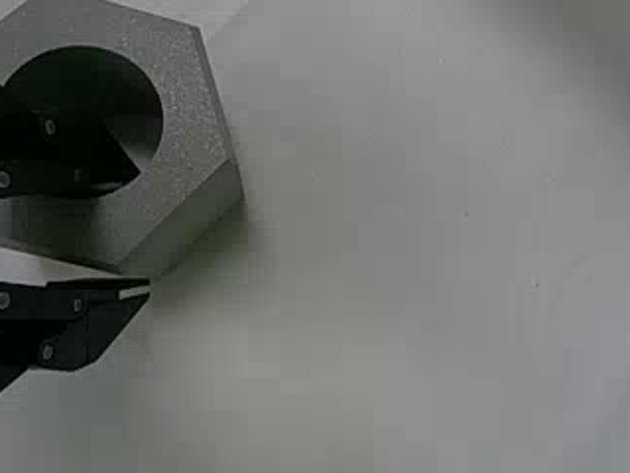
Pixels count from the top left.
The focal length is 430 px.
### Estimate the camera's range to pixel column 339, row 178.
202 mm

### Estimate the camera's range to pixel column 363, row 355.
191 mm

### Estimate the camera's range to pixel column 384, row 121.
208 mm

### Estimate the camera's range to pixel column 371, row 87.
210 mm

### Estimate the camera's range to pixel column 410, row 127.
209 mm

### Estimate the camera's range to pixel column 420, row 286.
198 mm

